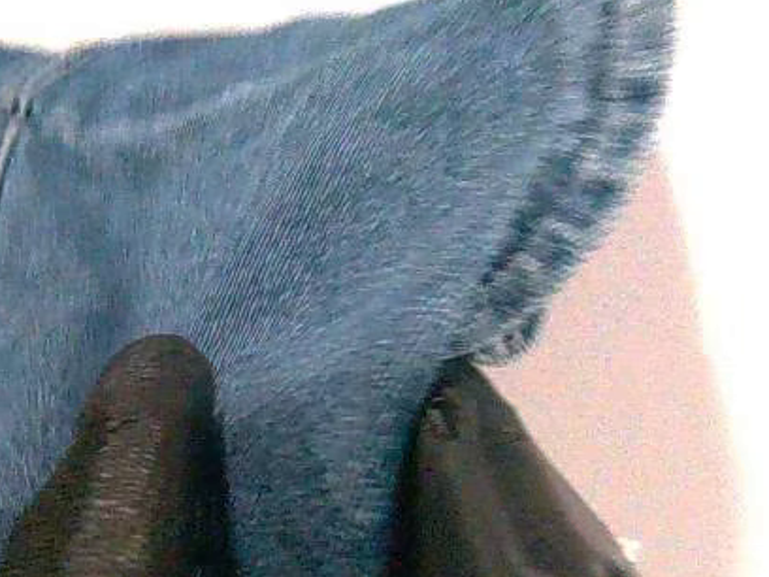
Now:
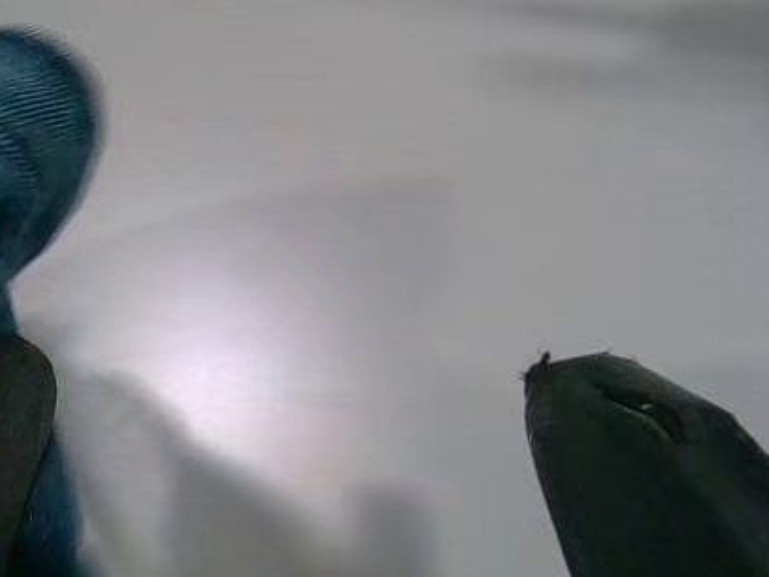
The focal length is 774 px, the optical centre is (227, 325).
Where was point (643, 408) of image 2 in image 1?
on the gripper
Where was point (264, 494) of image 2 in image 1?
out of view
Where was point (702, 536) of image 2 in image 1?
on the gripper
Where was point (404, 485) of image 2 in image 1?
out of view
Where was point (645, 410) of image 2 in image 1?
on the gripper
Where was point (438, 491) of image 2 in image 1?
out of view
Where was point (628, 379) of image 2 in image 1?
on the gripper
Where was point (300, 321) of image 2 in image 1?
out of view
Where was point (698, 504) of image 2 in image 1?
on the gripper
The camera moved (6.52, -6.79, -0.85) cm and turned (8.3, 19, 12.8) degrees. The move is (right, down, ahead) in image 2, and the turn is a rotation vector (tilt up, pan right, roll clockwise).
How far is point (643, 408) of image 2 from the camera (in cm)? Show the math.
Same point in image 1: it moves with the camera, so can't triangulate
Depth by eye ≈ 7.8 cm
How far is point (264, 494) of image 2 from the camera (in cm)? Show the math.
Same point in image 1: out of view, so can't triangulate
Depth by eye ≈ 17.8 cm
